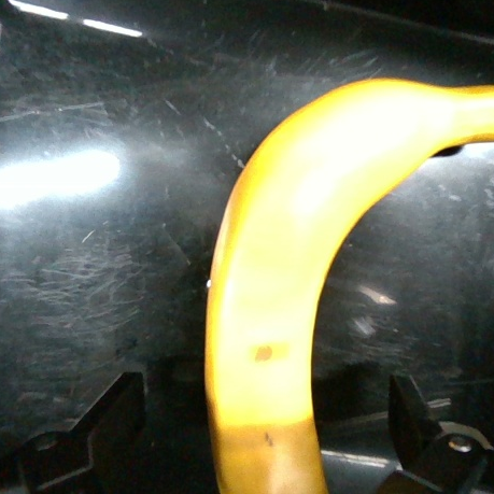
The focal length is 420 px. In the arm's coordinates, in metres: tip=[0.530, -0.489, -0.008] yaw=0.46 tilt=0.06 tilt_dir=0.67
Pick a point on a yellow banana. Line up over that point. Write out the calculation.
Yellow banana: at (343, 150)
Where the gripper would land: (266, 397)
Gap right in the picture ≈ 0.024 m
Gap up in the picture ≈ 0.091 m
Picture right, in the arm's axes = (cos(yaw), sin(yaw)) = (cos(0.46), sin(0.46)) = (0.896, 0.444)
Picture up, in the arm's axes = (-sin(yaw), cos(yaw)) = (-0.444, 0.896)
Move = gap right * picture right + gap up * picture up = 0.024 * (0.896, 0.444) + 0.091 * (-0.444, 0.896) = (-0.019, 0.092) m
Goal = tip + move = (0.530, -0.489) + (-0.019, 0.092) = (0.511, -0.397) m
Length of the move = sqrt((-0.019)^2 + 0.092^2) = 0.094 m
Lined up to begin with (within 0.02 m)? 0.094 >= 0.02, so no
